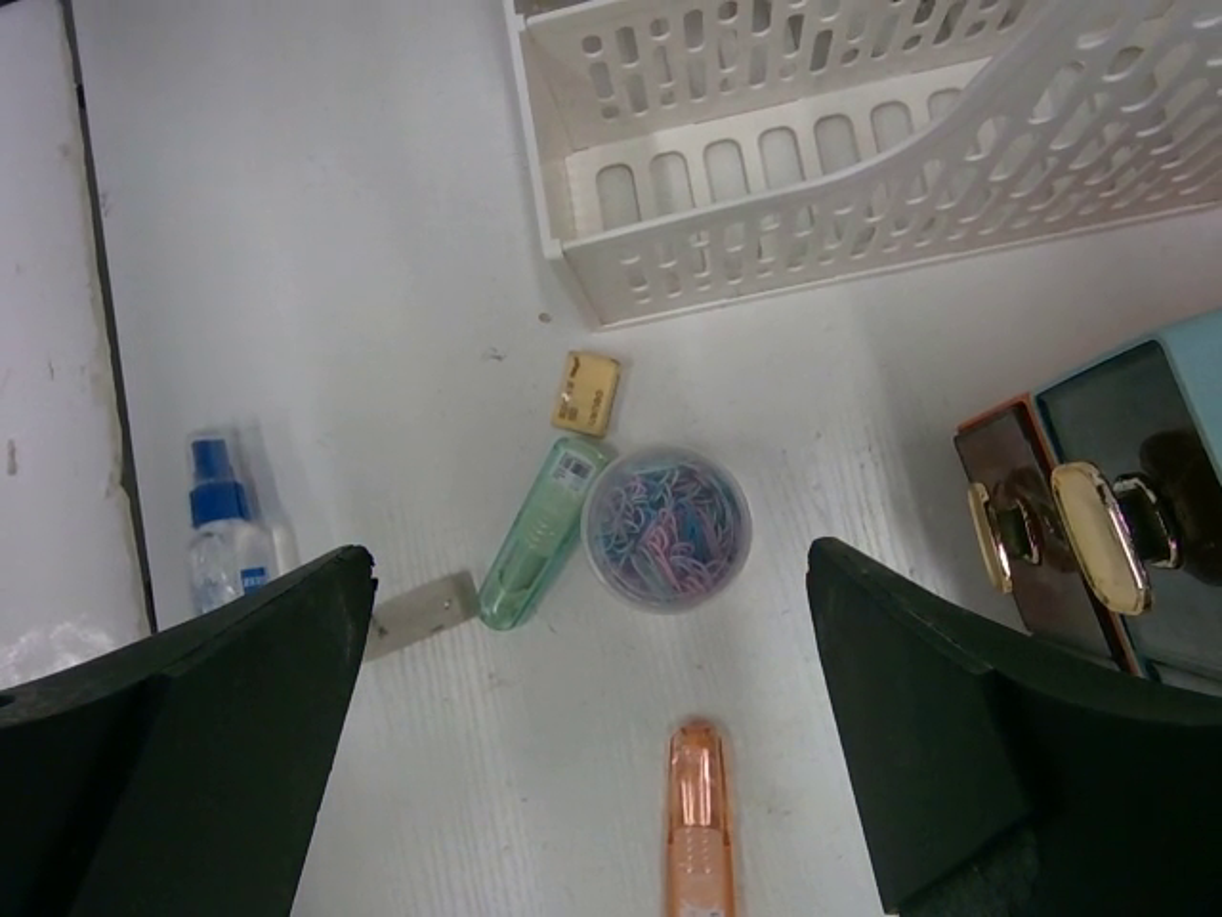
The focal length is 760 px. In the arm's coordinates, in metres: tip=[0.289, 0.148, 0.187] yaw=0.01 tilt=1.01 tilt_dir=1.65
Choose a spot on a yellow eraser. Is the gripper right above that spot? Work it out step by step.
Yellow eraser: at (592, 377)
Where the gripper would land: (640, 563)
Error right in the image ≈ -0.020 m
Error up in the image ≈ 0.076 m
Image right, in the arm's axes = (cos(yaw), sin(yaw)) = (cos(0.01), sin(0.01)) = (1.000, 0.010)
Image up, in the arm's axes = (-sin(yaw), cos(yaw)) = (-0.010, 1.000)
Move = error right * image right + error up * image up = -0.020 * (1.000, 0.010) + 0.076 * (-0.010, 1.000) = (-0.021, 0.076) m
Goal = tip + move = (0.289, 0.148) + (-0.021, 0.076) = (0.268, 0.224) m
Length of the move = sqrt((-0.021)^2 + 0.076^2) = 0.079 m
Lined up (within 0.02 m)? 0.079 >= 0.02, so no
